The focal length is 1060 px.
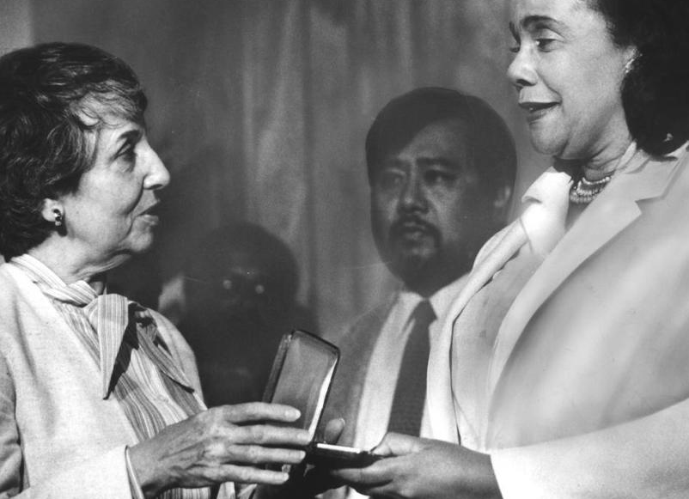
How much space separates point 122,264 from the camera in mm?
2894

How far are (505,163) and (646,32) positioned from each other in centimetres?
51

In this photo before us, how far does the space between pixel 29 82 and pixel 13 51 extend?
0.22m

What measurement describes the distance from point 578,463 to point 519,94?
3.33ft

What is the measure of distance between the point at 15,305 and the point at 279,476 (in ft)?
2.64

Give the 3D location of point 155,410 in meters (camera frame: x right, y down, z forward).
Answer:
(-0.49, 0.42, 2.72)

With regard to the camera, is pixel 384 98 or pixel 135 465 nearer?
pixel 135 465

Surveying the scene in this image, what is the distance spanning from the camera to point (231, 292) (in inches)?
119

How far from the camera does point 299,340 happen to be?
108 inches

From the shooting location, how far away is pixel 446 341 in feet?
9.46

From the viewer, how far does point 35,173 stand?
2724 mm

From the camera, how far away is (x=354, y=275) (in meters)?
2.97

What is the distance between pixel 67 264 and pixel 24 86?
487mm

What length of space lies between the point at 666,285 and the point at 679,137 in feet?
1.32

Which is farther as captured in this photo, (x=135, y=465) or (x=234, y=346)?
(x=234, y=346)

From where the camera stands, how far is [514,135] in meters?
2.94

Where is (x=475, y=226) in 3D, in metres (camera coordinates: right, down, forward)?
(0.36, -0.06, 2.93)

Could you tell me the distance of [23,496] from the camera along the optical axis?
2.52m

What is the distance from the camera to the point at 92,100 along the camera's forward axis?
2.81m

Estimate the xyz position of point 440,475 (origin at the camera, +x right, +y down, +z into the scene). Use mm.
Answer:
(237, 560, 2616)
